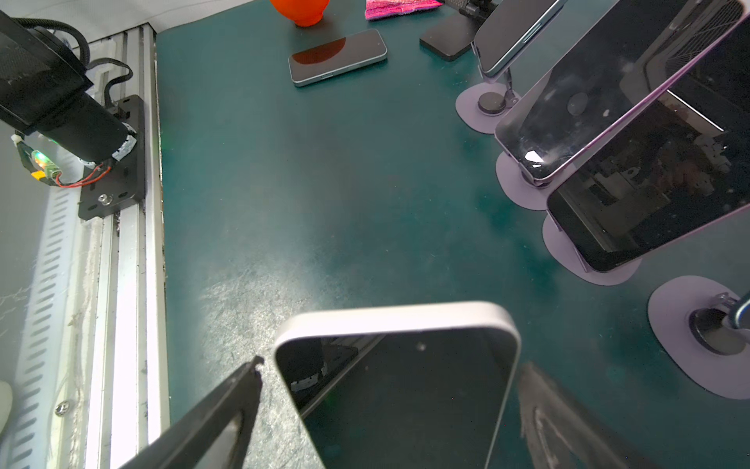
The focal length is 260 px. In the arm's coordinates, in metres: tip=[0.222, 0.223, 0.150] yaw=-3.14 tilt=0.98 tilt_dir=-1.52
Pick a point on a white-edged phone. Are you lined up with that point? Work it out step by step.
White-edged phone: pixel (405, 389)
Where the gripper would land if it went straight down: (385, 376)
Offset right in the image ≈ 0.007 m
Offset up in the image ≈ -0.004 m
Image right, in the arm's axes = (cos(yaw), sin(yaw)) = (cos(-3.14), sin(-3.14)) = (-1.000, -0.002)
Image up, in the arm's axes = (-sin(yaw), cos(yaw)) = (0.002, -1.000)
Move = offset right × image right + offset up × image up = 0.007 × (-1.000, -0.002) + (-0.004) × (0.002, -1.000) = (-0.007, 0.004) m
Goal = tip + move = (0.222, 0.223) + (-0.007, 0.004) = (0.215, 0.227) m
Length of the move = √((-0.007)² + 0.004²) = 0.008 m
Lined up (within 0.02 m)? 0.008 < 0.02, so yes
